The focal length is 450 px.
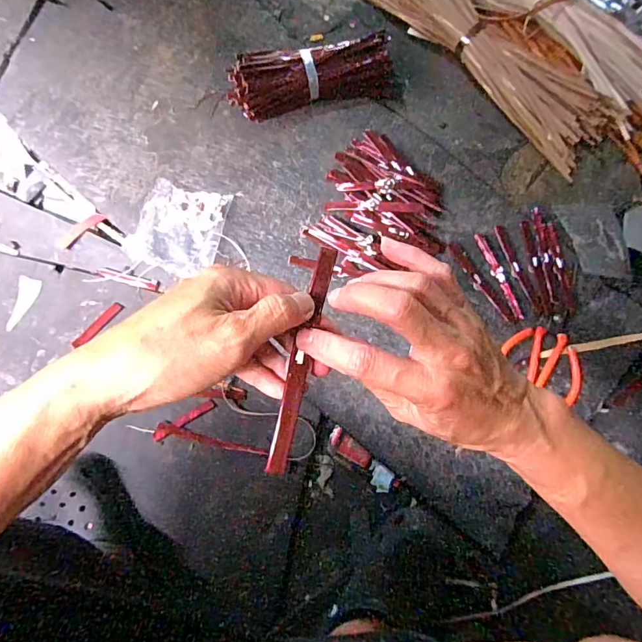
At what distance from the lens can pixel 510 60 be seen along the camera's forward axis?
0.716 meters

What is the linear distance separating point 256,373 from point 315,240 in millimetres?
398

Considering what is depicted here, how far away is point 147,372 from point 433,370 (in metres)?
0.150

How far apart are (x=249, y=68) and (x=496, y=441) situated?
619 mm

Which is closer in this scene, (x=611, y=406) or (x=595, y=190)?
(x=611, y=406)

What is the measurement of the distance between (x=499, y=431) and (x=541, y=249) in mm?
465

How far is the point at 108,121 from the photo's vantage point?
68.9cm

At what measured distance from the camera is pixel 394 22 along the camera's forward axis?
2.490ft

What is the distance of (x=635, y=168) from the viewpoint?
71.8 centimetres

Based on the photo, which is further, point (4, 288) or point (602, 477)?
point (4, 288)

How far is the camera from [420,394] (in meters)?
0.250

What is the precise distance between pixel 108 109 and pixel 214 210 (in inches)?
9.83

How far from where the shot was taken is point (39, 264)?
25.16 inches

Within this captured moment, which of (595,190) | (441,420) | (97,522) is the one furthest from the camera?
(595,190)

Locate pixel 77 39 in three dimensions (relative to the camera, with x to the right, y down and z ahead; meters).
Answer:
(-0.396, -0.459, 0.700)

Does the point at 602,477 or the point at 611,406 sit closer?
the point at 602,477

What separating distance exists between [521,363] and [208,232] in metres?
0.483

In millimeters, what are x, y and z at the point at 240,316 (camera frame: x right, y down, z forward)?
(-44, -3, 242)

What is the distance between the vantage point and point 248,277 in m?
0.266

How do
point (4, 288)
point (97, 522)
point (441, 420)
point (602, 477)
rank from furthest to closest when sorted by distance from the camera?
point (4, 288), point (97, 522), point (602, 477), point (441, 420)

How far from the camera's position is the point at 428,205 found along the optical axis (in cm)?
63.7

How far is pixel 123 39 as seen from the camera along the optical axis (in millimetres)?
709

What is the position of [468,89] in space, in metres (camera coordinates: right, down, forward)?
(0.246, -0.387, 0.722)
